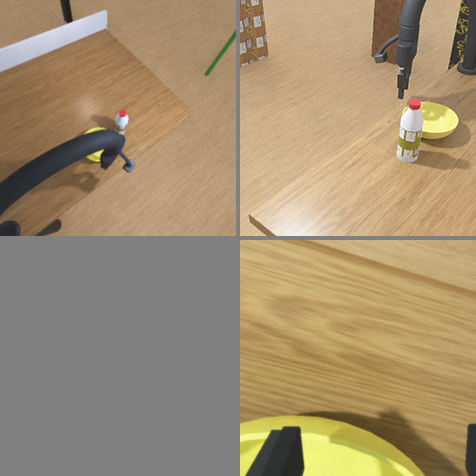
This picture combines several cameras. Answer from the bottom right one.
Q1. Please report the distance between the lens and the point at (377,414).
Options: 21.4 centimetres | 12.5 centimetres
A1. 21.4 centimetres

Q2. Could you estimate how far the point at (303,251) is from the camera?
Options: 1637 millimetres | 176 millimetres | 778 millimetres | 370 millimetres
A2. 176 millimetres

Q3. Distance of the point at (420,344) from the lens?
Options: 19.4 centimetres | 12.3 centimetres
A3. 19.4 centimetres

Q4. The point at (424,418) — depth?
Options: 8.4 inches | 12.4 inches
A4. 8.4 inches

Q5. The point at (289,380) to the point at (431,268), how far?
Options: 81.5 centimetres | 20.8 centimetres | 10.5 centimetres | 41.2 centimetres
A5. 81.5 centimetres

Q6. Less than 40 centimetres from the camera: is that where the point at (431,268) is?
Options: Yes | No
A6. No

